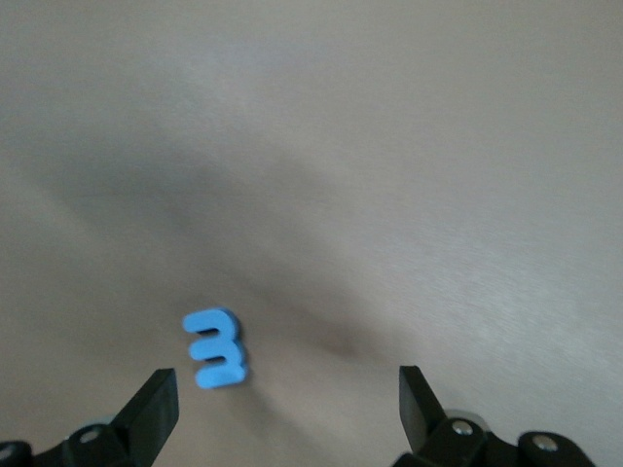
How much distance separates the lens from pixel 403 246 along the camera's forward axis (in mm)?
183

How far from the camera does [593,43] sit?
179 mm

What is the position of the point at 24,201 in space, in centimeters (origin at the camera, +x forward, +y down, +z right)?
(19.7, -1.8, -15.2)

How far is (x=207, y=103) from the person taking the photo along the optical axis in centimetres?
19.1

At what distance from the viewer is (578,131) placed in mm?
179

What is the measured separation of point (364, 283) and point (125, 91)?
0.16 metres

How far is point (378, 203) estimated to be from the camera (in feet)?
0.60

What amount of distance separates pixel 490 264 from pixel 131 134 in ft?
0.63

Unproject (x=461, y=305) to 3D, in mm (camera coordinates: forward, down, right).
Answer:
(181, 34, 71)

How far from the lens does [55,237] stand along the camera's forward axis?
0.640 feet

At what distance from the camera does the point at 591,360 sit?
0.18m

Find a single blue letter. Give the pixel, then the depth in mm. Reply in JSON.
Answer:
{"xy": [215, 346], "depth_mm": 179}

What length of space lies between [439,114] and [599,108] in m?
0.07

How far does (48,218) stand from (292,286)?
134 millimetres

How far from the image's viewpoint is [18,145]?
0.20 meters
